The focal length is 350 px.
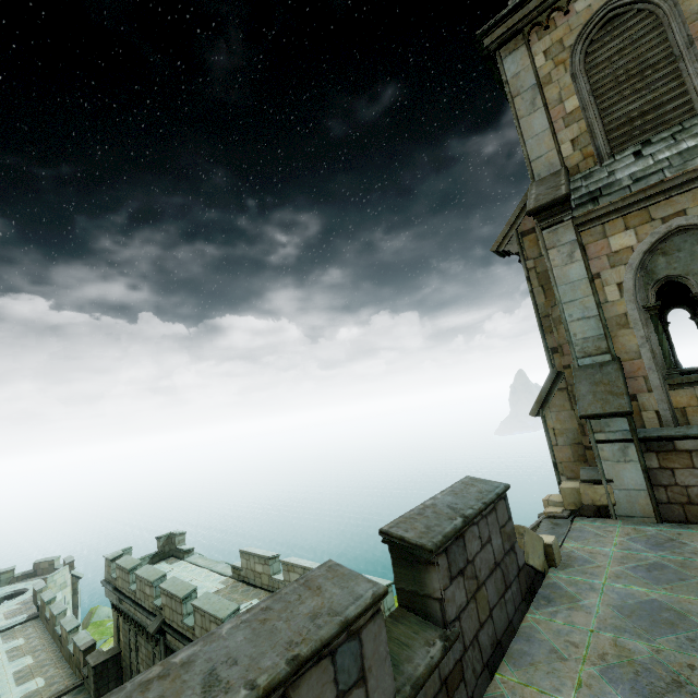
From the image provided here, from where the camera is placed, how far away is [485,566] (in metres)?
4.25

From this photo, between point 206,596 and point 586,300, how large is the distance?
1517 centimetres

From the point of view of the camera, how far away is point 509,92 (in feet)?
32.9

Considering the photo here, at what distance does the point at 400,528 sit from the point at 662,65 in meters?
11.4

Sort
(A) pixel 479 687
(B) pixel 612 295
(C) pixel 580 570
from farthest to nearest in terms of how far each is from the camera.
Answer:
(B) pixel 612 295, (C) pixel 580 570, (A) pixel 479 687

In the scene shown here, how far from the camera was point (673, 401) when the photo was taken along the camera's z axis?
7.07 m

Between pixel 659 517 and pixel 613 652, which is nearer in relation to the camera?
pixel 613 652

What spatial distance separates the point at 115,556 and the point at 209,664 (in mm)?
22421

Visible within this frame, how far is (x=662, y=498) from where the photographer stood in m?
6.78

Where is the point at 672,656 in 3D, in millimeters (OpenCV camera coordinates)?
(3446, 3271, 3719)

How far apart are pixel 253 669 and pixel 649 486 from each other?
8074 mm

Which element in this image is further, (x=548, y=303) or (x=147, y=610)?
(x=147, y=610)

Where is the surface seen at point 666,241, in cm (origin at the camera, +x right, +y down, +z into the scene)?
(660, -223, 725)

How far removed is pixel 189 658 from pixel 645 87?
1274 cm

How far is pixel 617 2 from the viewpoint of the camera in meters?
8.42

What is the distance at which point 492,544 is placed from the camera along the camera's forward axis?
4500 millimetres

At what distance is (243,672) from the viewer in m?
2.10

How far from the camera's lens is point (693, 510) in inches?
256

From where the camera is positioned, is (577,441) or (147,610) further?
(147,610)

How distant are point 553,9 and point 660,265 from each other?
25.0ft

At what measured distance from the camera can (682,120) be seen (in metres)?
7.68

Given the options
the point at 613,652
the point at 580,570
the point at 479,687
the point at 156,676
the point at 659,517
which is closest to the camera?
the point at 156,676

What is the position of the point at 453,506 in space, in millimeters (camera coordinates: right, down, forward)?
(1334, 2018, 4469)
